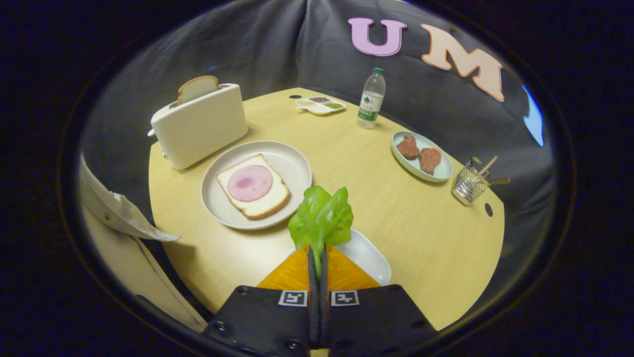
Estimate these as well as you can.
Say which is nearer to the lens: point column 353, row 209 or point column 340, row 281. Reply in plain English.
Point column 340, row 281 is closer.
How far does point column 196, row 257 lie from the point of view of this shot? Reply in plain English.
It's roughly 18.6 centimeters from the lens.
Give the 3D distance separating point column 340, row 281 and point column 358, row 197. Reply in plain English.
My estimate is 23.6 centimeters.
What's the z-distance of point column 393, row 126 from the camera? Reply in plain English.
It's roughly 50.8 centimeters from the lens.
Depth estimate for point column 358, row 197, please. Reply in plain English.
Around 30.6 centimeters.
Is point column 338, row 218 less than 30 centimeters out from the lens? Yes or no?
yes
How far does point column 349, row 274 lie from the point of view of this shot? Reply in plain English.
9.0 centimeters from the camera.
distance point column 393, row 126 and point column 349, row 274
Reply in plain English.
Close to 57.2 centimeters.
